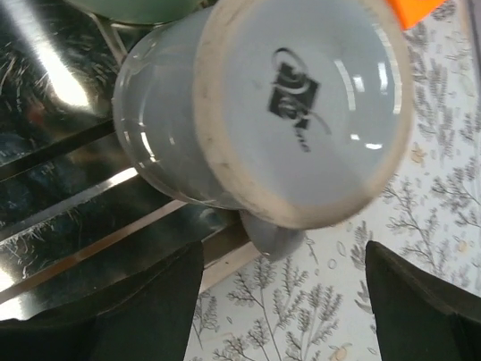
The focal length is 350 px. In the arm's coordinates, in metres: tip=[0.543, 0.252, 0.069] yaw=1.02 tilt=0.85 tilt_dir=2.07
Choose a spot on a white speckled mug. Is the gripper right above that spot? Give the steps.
White speckled mug: at (266, 104)
Where the gripper would land: (276, 244)
Gap right in the image: about -0.029 m
Gap up in the image: about 0.053 m
Image right, in the arm's axes = (cos(yaw), sin(yaw)) = (cos(1.02), sin(1.02)) = (0.523, 0.852)
Image up, in the arm's axes = (-sin(yaw), cos(yaw)) = (-0.852, 0.523)
Move = gap right * image right + gap up * image up = -0.029 * (0.523, 0.852) + 0.053 * (-0.852, 0.523) = (-0.060, 0.003) m
Target = tip + move = (0.543, 0.252) + (-0.060, 0.003) = (0.483, 0.255) m
Length of the move = sqrt((-0.060)^2 + 0.003^2) = 0.060 m
Lined up (within 0.02 m)? 0.060 >= 0.02, so no
